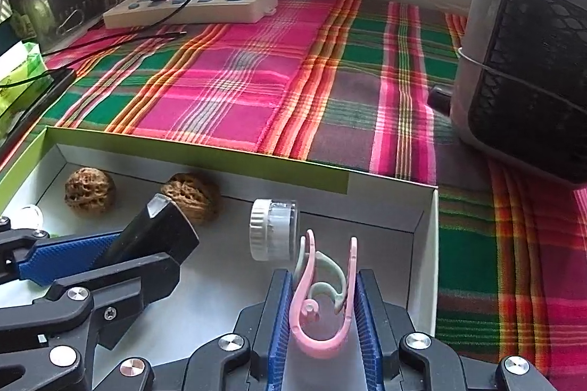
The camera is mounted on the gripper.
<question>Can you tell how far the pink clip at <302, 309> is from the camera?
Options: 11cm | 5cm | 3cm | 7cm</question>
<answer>11cm</answer>
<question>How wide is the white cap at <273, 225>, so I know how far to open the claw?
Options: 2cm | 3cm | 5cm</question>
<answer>2cm</answer>
